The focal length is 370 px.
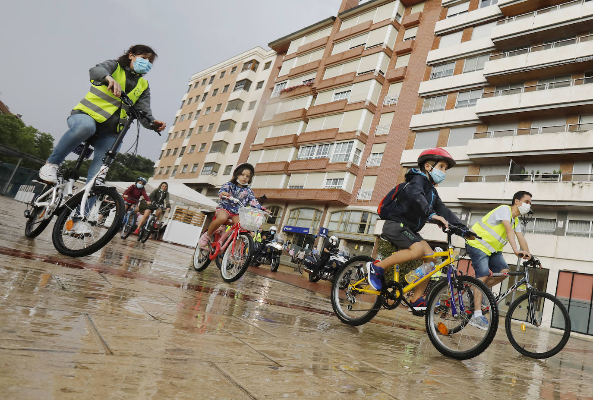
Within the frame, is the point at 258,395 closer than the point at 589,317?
Yes

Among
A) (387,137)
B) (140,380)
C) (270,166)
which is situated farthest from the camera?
(270,166)

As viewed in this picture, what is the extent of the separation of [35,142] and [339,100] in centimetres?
4713

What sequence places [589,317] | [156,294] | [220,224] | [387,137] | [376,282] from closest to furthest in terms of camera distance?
[156,294], [376,282], [220,224], [589,317], [387,137]

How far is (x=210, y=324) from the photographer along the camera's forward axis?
7.56ft

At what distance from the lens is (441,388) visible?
6.57 ft

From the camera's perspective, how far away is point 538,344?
14.1ft

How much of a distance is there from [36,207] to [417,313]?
14.9 feet

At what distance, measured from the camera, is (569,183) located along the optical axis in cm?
1952

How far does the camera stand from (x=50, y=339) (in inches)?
55.1

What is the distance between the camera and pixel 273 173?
36.0 m

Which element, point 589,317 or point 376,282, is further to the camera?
point 589,317

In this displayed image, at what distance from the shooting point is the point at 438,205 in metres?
4.15

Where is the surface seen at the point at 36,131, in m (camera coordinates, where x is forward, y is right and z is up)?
(55.72, -39.17, 10.27)

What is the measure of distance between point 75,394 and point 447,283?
3.14 metres

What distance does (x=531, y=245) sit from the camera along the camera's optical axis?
1998 cm

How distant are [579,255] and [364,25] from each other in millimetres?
24960

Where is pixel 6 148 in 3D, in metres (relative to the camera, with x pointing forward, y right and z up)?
(19.36, -15.19, 2.69)

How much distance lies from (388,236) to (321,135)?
29266 mm

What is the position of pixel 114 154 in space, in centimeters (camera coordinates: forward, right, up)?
(415, -204, 51)

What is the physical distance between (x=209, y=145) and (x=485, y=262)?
43.7m

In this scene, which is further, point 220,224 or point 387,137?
point 387,137

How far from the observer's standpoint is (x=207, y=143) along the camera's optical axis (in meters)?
46.5
